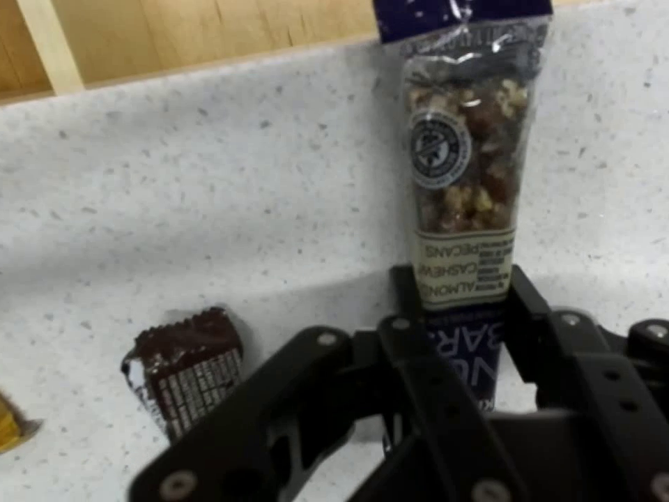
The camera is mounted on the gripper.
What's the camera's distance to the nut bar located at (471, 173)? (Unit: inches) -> 5.1 inches
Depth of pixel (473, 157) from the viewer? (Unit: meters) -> 0.128 meters
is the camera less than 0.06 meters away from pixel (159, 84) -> no
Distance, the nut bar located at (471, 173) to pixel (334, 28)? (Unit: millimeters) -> 182 millimeters
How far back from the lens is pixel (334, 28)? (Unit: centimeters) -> 27.7 centimeters
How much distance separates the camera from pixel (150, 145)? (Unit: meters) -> 0.152 meters
